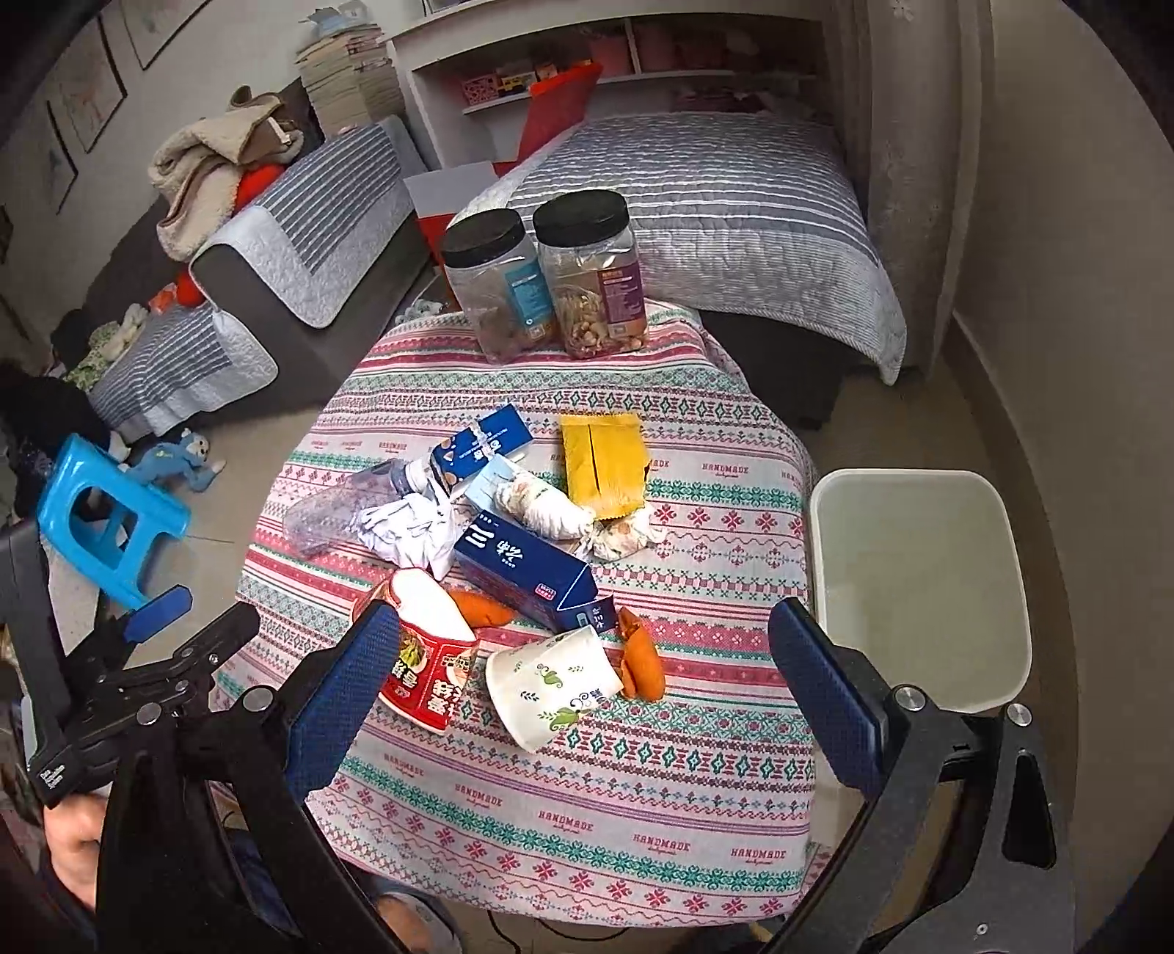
Input: Is the yellow sachet seen at (x=605, y=448) wider than a width of 2 in?
(A) Yes
(B) No
Output: (A) Yes
Input: If the white bin seen at (x=919, y=584) stays put, which way does the white paper cup seen at (x=544, y=687) go to reach it, right or left?
(A) left
(B) right
Output: (B) right
Input: In the photo, does the white bin seen at (x=919, y=584) lie right or left of the yellow sachet seen at (x=605, y=448)?
(A) right
(B) left
Output: (A) right
Input: what move in the camera's directions, left/right, up/down and forward/back, gets the dark blue carton seen at (x=523, y=571) to where the yellow sachet seen at (x=605, y=448) is?
(A) left 2.4 in, up 3.6 in, forward 2.8 in
(B) right 2.4 in, up 3.6 in, forward 2.8 in
(C) right 2.4 in, down 3.6 in, forward 2.8 in
(D) left 2.4 in, down 3.6 in, forward 2.8 in
Output: (B) right 2.4 in, up 3.6 in, forward 2.8 in
Input: to bring the white bin seen at (x=919, y=584) to the white paper cup seen at (x=544, y=687), closer to camera or farther from camera?
(A) farther
(B) closer
Output: (B) closer
Input: With the yellow sachet seen at (x=605, y=448) as the fixed target, is the white paper cup seen at (x=544, y=687) moved down or up in the image?
(A) up
(B) down
Output: (A) up
